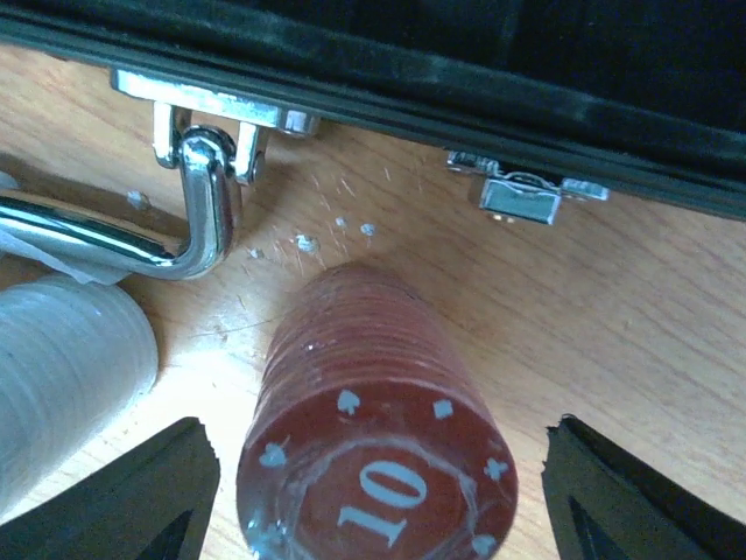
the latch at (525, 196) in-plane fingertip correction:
2 cm to the right, 5 cm up
